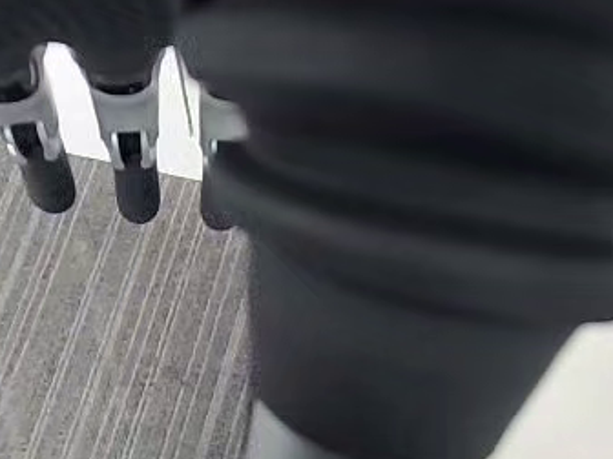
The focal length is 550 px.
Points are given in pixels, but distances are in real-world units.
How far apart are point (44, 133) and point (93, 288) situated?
2.032 ft

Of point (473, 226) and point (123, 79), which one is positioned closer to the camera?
point (473, 226)

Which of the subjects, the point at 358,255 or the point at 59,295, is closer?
the point at 358,255

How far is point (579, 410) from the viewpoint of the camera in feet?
1.368

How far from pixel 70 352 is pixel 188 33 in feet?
2.300

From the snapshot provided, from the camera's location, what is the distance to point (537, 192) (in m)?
0.062

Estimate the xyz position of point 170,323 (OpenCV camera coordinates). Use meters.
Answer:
(-0.177, 0.123, 0.701)

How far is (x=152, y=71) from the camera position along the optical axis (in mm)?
123

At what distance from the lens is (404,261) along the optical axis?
6.3 cm

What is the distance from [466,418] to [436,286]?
0.065 feet

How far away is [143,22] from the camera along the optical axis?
3.32 inches

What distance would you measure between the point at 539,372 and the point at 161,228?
0.718 m

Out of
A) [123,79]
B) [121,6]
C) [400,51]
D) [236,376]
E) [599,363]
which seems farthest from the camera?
[236,376]

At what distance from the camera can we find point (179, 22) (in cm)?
6.7

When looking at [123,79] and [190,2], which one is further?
[123,79]

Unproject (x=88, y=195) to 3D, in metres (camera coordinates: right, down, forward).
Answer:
(-0.311, -0.051, 0.762)

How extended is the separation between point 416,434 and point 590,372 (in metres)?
0.401

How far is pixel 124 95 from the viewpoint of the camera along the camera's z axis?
0.132m

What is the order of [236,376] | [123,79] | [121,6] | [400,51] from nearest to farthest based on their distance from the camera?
[400,51], [121,6], [123,79], [236,376]

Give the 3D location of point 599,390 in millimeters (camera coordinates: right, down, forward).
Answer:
(198, 111, 402)

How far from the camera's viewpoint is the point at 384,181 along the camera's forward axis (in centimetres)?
6.3

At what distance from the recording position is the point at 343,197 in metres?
0.064
